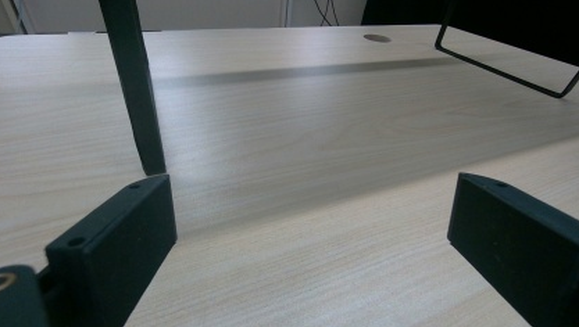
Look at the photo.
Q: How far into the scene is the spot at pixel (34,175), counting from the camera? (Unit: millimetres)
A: 175
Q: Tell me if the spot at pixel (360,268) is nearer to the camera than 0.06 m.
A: No
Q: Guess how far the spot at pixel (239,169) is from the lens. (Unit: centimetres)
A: 19.7
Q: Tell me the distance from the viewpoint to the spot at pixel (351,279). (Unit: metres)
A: 0.141
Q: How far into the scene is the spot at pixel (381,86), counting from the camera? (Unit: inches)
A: 13.0
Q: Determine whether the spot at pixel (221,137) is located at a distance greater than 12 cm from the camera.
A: Yes
